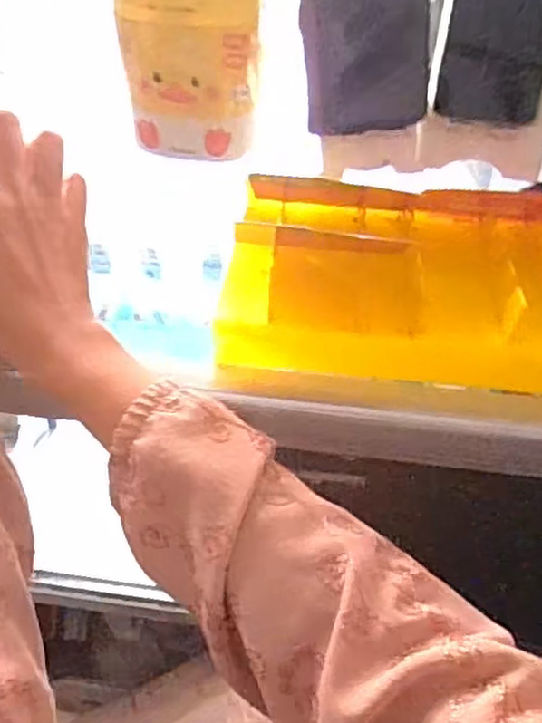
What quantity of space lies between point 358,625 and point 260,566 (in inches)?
2.01

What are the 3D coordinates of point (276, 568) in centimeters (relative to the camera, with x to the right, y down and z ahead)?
(0.3, 9.6, 31.3)

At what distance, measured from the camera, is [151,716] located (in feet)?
2.168

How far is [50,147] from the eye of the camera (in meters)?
0.388

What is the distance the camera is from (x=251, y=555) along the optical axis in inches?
12.46

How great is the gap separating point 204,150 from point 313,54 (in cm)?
10.4

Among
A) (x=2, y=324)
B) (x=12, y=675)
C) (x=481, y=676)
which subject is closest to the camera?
(x=481, y=676)

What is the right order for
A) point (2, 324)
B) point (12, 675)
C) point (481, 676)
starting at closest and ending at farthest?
point (481, 676) → point (12, 675) → point (2, 324)

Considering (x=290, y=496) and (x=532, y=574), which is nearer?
(x=290, y=496)

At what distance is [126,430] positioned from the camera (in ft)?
1.111

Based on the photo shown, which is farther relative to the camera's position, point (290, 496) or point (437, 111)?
point (437, 111)

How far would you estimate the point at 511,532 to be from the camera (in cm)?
81.0

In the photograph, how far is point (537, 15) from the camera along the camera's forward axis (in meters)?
0.486

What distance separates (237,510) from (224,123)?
1.010 feet

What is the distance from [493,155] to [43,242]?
33.5cm

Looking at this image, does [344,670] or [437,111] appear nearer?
[344,670]

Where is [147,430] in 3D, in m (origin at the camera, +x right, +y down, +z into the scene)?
(-0.061, 0.034, 0.334)

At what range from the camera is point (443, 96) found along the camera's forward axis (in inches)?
20.15

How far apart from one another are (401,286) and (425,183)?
170mm

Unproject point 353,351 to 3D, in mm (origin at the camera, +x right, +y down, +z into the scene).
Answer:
(45, -5, 378)

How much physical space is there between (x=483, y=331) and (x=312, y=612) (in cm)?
17.6

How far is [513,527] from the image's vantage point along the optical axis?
2.655 feet

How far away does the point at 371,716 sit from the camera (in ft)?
0.910
